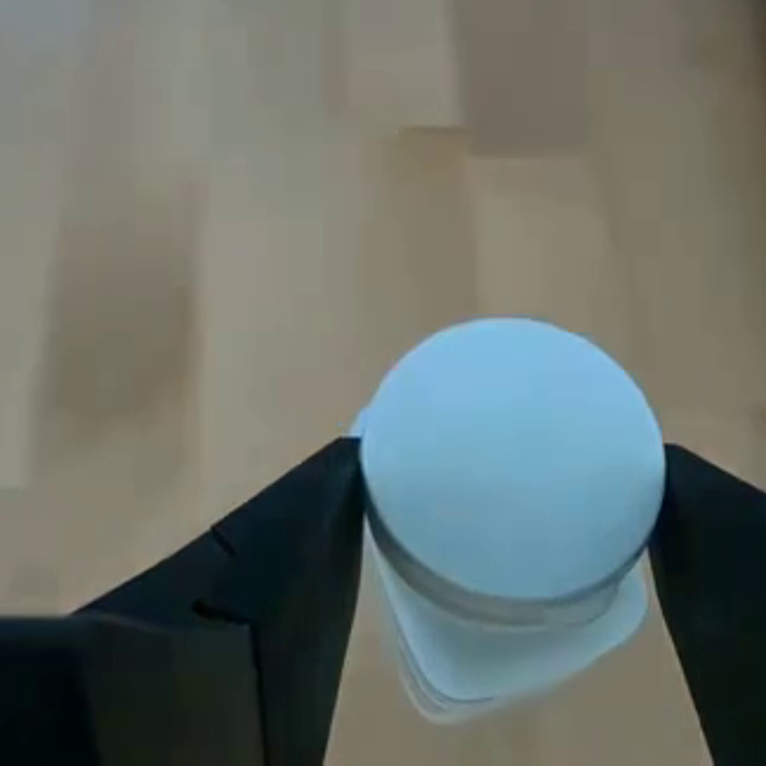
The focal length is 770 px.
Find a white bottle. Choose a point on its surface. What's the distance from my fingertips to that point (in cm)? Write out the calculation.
Where the fingertips would meet: pixel (513, 482), depth ≈ 11.0 cm
White bottle: pixel (507, 425), depth ≈ 9.7 cm
Ahead = object depth − fingertip depth = 9.7 − 11.0 = -1.3 cm
Right of the fingertips ≈ -0.2 cm
Down from the fingertips ≈ -0.9 cm
Total distance = √(ahead² + right² + down²) = √((-1.3)² + (-0.2)² + (-0.9)²) = 1.6 cm
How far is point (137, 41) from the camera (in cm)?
29.4
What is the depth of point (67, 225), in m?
0.259
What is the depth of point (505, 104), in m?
0.290
